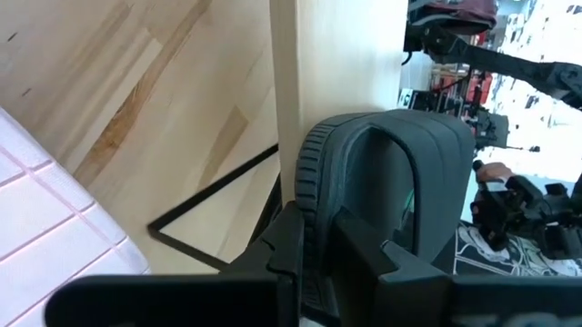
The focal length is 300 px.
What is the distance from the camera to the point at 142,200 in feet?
0.796

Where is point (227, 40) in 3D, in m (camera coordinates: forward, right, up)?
(0.288, -0.064, 0.124)

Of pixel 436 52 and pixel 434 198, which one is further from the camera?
pixel 436 52

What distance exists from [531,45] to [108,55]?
5.240 meters

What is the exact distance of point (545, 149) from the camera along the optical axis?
121.81 inches

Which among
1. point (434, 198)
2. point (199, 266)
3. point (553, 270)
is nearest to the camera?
point (434, 198)

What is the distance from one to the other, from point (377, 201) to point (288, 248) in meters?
0.077

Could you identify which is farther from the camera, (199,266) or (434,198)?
(199,266)

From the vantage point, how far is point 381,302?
60 mm

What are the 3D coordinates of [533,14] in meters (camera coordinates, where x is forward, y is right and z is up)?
(3.897, 3.211, 2.023)

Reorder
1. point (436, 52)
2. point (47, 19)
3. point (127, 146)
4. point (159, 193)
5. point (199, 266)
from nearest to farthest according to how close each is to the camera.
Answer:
point (47, 19) → point (127, 146) → point (159, 193) → point (199, 266) → point (436, 52)

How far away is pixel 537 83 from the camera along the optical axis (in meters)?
0.644

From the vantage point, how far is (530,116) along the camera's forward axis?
3.226 m

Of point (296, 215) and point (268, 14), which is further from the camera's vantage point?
point (268, 14)

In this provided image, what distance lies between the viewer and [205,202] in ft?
1.011

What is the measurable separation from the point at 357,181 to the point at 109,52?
18.9cm

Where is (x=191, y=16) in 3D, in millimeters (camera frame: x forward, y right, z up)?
(248, -86, 127)

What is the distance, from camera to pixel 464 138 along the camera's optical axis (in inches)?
6.52

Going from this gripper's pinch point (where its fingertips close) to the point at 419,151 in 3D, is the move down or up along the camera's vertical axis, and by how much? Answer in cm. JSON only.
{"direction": "up", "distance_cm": 2.6}

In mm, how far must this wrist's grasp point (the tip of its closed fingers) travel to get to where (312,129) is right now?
39

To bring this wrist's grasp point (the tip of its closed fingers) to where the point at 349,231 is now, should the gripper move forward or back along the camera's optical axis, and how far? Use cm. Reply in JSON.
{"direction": "back", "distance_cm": 2.8}

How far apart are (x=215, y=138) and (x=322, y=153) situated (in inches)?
8.40

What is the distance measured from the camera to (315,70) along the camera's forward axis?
136 mm

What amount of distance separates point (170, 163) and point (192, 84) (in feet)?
0.241

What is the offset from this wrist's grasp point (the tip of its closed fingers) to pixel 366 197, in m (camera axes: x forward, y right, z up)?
(0.020, 0.022, 0.005)

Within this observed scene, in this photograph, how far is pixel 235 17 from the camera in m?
0.291
